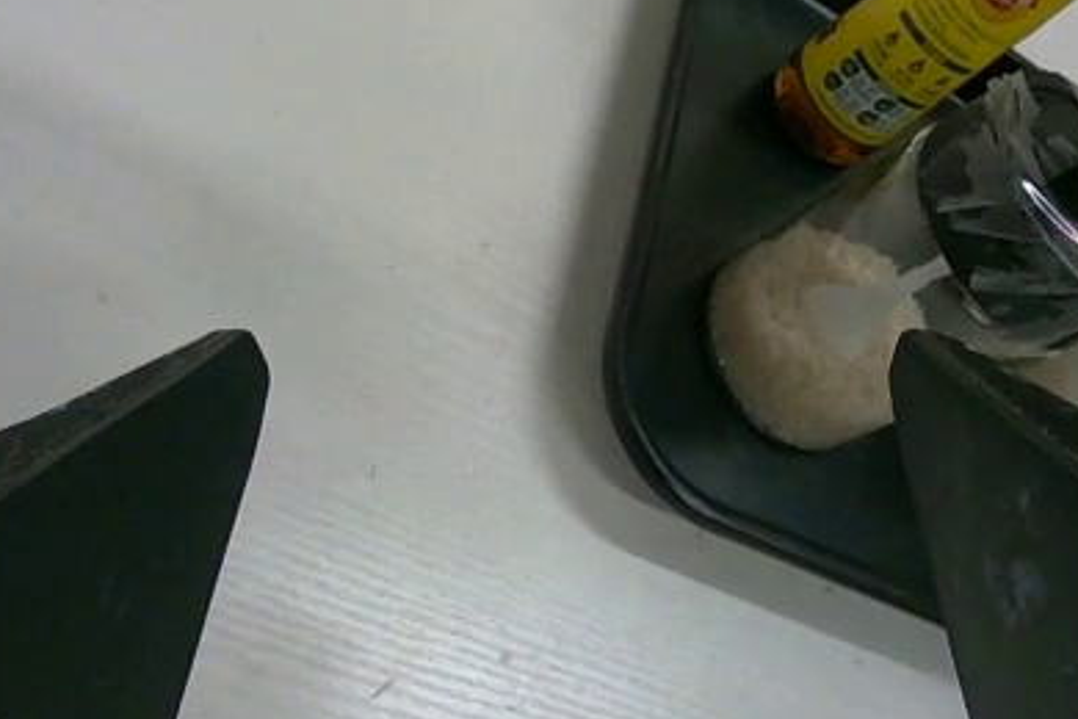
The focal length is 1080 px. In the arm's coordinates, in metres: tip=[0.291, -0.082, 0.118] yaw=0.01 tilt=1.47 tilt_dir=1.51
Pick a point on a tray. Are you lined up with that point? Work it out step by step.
Tray: pixel (673, 388)
Going straight down, the gripper lands at: (306, 545)
Offset right in the image ≈ 0.094 m
Offset up in the image ≈ 0.056 m
Image right, in the arm's axes = (cos(yaw), sin(yaw)) = (cos(0.01), sin(0.01)) = (1.000, 0.010)
Image up, in the arm's axes = (-sin(yaw), cos(yaw)) = (-0.010, 1.000)
Move = offset right * image right + offset up * image up = 0.094 * (1.000, 0.010) + 0.056 * (-0.010, 1.000) = (0.093, 0.057) m
Target = tip + move = (0.291, -0.082) + (0.093, 0.057) = (0.384, -0.025) m
Length of the move = sqrt(0.093^2 + 0.057^2) = 0.109 m
Lined up (within 0.02 m)? 0.109 >= 0.02, so no
